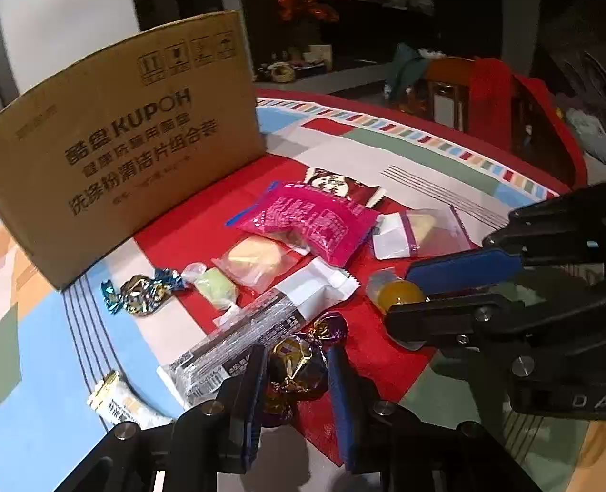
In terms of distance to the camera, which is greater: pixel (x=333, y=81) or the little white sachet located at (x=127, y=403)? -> pixel (x=333, y=81)
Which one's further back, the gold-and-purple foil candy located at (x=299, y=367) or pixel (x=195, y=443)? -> the gold-and-purple foil candy located at (x=299, y=367)
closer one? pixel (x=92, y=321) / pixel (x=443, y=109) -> pixel (x=92, y=321)
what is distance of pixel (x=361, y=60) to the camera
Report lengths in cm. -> around 264.5 centimeters
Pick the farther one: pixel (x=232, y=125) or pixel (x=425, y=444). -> pixel (x=232, y=125)
